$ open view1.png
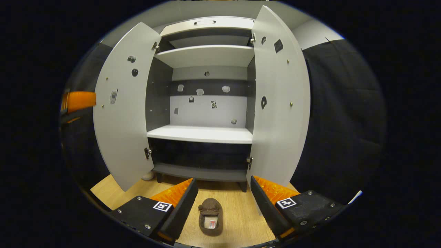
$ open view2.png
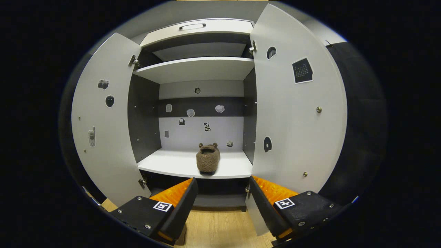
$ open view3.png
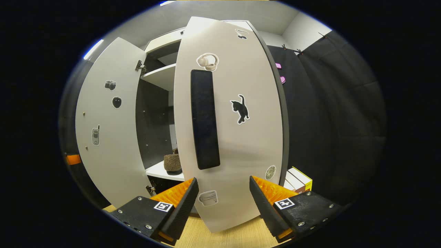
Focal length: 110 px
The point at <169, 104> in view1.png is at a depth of 70.5 cm.
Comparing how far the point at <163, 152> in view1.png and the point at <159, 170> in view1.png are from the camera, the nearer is the point at <159, 170> in view1.png.
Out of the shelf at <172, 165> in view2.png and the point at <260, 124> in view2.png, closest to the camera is the point at <260, 124> in view2.png.
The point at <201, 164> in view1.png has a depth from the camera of 54.9 cm.
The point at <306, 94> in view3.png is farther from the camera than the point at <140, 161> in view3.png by 38.0 cm.
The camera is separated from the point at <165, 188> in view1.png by 43.4 cm.
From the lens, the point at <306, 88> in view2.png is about 11.8 cm away.
